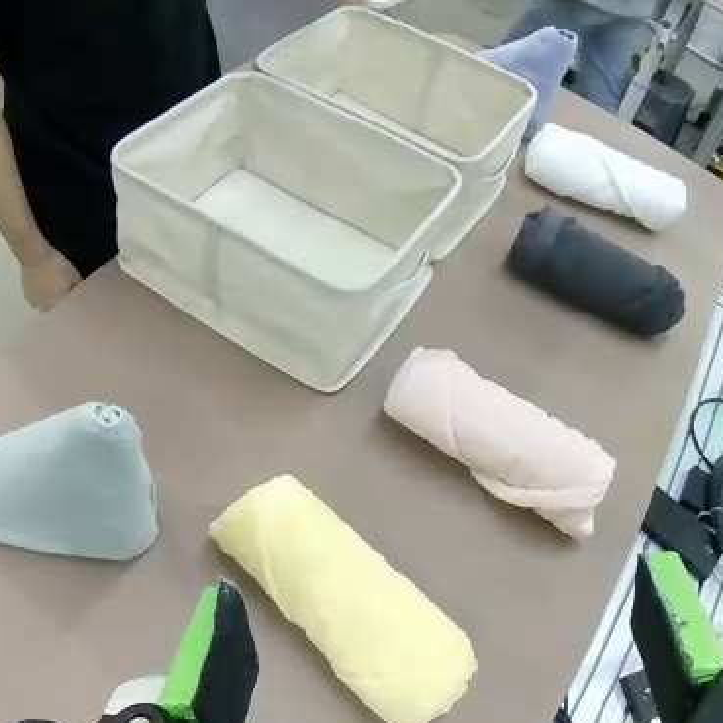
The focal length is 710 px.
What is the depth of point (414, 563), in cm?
58.4
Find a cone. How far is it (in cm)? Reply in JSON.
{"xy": [57, 486], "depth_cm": 46.1}
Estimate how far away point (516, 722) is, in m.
0.519
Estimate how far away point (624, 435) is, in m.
0.703
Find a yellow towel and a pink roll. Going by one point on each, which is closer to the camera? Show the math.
Yellow towel: at (392, 647), depth ≈ 47.4 cm
Pink roll: at (531, 461), depth ≈ 58.6 cm
Depths: 47.4 < 58.6
Closer to the camera: yellow towel
